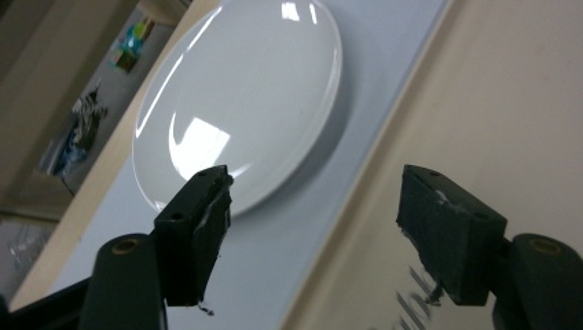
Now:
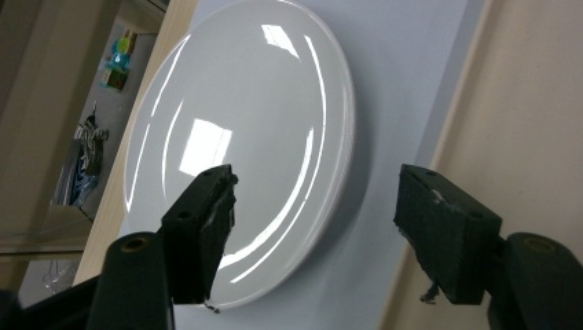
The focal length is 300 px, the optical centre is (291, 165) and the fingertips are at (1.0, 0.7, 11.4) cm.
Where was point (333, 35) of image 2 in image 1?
[333, 18]
